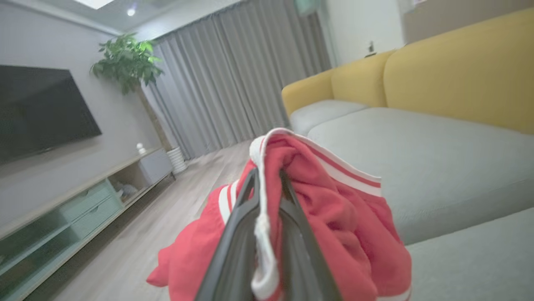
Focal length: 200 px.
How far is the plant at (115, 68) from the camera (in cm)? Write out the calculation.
Physical span: about 77.9 cm
Edges: (95, 76), (153, 54)
Span in pixels = sqrt((153 - 95)^2 + (76 - 54)^2) = 62 px
Depth = focal length * physical span / span in pixels = 200 * 77.9 / 62 = 251.3 cm
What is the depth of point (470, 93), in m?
0.764
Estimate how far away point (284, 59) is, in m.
3.401
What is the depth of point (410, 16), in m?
1.378
